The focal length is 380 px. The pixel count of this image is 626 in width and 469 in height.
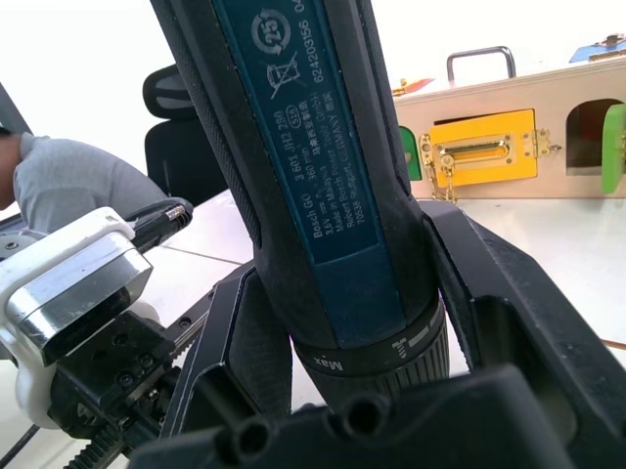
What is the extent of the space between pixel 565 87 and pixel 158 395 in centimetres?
38.0

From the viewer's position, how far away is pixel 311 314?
77 mm

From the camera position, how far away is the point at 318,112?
62 millimetres

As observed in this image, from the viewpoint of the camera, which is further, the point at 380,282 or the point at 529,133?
the point at 529,133

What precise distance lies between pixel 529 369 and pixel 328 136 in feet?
0.174

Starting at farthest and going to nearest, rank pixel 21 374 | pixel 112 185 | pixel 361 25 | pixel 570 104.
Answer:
pixel 112 185 → pixel 570 104 → pixel 21 374 → pixel 361 25

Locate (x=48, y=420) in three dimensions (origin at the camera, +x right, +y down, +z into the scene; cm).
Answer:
(-9.8, 7.0, 13.9)

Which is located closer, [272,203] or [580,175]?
[272,203]

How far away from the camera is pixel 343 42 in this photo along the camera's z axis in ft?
0.200

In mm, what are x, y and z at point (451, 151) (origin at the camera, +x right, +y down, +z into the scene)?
(135, -79, 382)

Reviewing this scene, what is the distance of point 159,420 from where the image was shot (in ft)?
0.439

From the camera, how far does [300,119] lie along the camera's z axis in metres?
0.062

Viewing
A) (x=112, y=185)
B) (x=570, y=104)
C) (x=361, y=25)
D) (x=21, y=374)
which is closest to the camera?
(x=361, y=25)

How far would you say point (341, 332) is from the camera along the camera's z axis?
78 mm

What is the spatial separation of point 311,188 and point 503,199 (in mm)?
391

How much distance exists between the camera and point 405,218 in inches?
2.87

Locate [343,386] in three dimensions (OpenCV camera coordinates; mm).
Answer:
(6, 35, 86)

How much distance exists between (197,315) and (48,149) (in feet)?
3.092

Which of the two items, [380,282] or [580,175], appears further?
[580,175]

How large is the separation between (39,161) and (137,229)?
937 millimetres

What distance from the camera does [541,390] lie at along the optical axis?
0.219 ft

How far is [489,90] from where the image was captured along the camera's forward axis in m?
0.355
